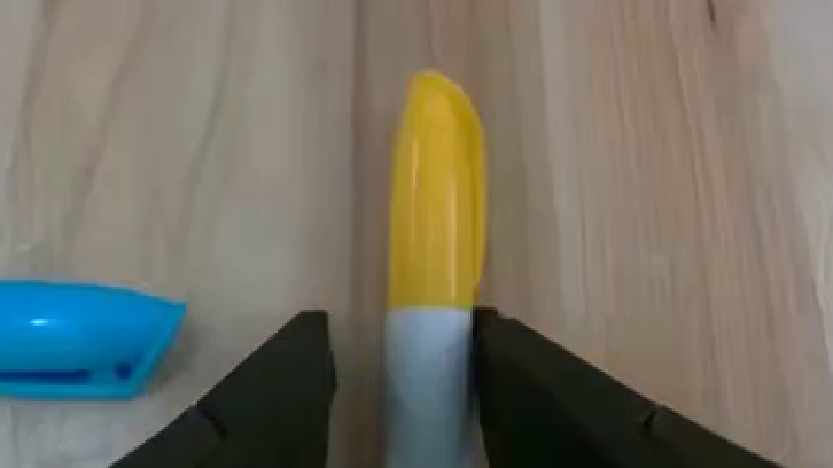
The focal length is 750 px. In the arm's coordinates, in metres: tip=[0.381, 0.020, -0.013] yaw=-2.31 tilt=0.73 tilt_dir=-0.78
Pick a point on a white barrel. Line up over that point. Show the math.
White barrel: pixel (430, 420)
Going straight down, the gripper lands at: (406, 349)
Gap right in the picture ~ 0.002 m
Gap up in the picture ~ -0.011 m
Picture right, in the arm's axes = (cos(yaw), sin(yaw)) = (cos(-2.31), sin(-2.31)) = (-0.674, -0.739)
Picture up, in the arm's axes = (-sin(yaw), cos(yaw)) = (0.739, -0.674)
Move = gap right * picture right + gap up * picture up = 0.002 * (-0.674, -0.739) + (-0.011) * (0.739, -0.674) = (-0.009, 0.006) m
Goal = tip + move = (0.381, 0.020) + (-0.009, 0.006) = (0.372, 0.026) m
Length of the move = sqrt((-0.009)**2 + 0.006**2) = 0.011 m
Lined up already (within 0.02 m)? 0.011 < 0.02, so yes
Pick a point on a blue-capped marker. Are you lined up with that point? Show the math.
Blue-capped marker: pixel (24, 329)
Going straight down, the gripper lands at: (406, 349)
Gap right in the picture ~ -0.052 m
Gap up in the picture ~ 0.000 m
Picture right, in the arm's axes = (cos(yaw), sin(yaw)) = (cos(-2.31), sin(-2.31)) = (-0.674, -0.739)
Picture up, in the arm's axes = (-sin(yaw), cos(yaw)) = (0.739, -0.674)
Move = gap right * picture right + gap up * picture up = -0.052 * (-0.674, -0.739) + 0.000 * (0.739, -0.674) = (0.035, 0.038) m
Goal = tip + move = (0.381, 0.020) + (0.035, 0.038) = (0.416, 0.058) m
Length of the move = sqrt(0.035**2 + 0.038**2) = 0.052 m
Lined up (within 0.02 m)? 0.052 >= 0.02, so no
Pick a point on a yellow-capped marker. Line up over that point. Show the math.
Yellow-capped marker: pixel (437, 193)
Going straight down, the gripper lands at: (406, 349)
Gap right in the picture ~ 0.004 m
Gap up in the picture ~ 0.020 m
Picture right, in the arm's axes = (cos(yaw), sin(yaw)) = (cos(-2.31), sin(-2.31)) = (-0.674, -0.739)
Picture up, in the arm's axes = (-sin(yaw), cos(yaw)) = (0.739, -0.674)
Move = gap right * picture right + gap up * picture up = 0.004 * (-0.674, -0.739) + 0.020 * (0.739, -0.674) = (0.012, -0.016) m
Goal = tip + move = (0.381, 0.020) + (0.012, -0.016) = (0.393, 0.004) m
Length of the move = sqrt(0.012**2 + (-0.016)**2) = 0.02000 m
Lined up already (within 0.02 m)? 0.02000 >= 0.02, so no
